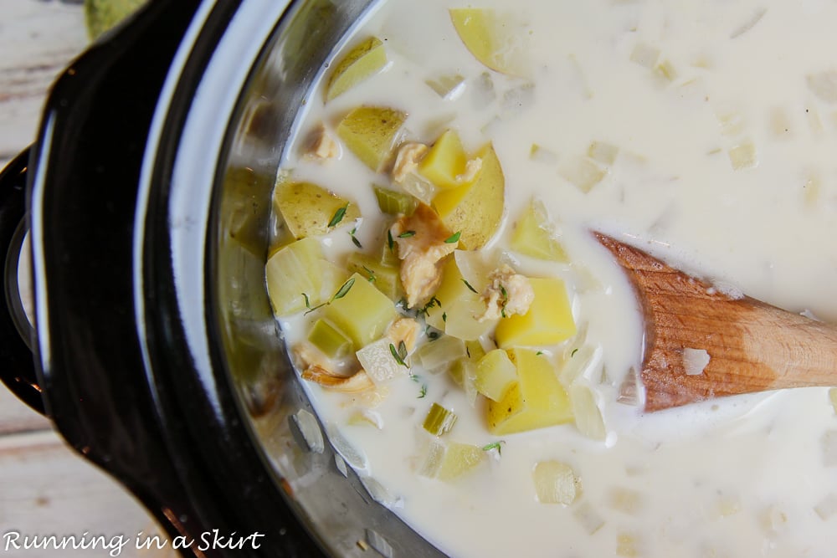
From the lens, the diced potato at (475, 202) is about 333 millimeters away.
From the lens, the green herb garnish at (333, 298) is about 339 millimeters away.
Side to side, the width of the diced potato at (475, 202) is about 21 millimeters.
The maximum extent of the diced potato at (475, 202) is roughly 34 millimeters.
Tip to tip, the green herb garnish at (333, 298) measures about 19 millimeters.
